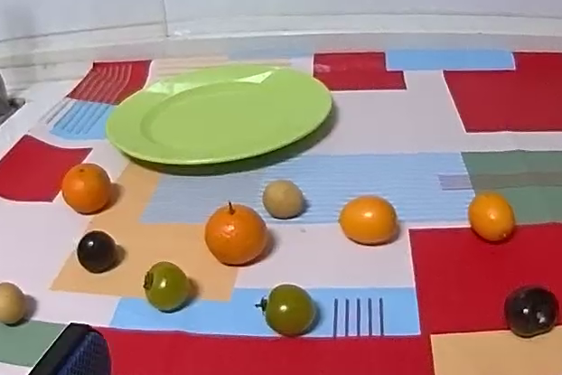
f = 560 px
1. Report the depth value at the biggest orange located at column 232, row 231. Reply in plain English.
0.339 m, roughly.
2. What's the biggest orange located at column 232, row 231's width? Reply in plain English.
I'd say 0.040 m.
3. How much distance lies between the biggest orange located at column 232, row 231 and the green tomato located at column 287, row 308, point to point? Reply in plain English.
Roughly 0.071 m.
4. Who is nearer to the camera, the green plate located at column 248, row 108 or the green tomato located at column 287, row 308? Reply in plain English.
Pretty sure it's the green tomato.
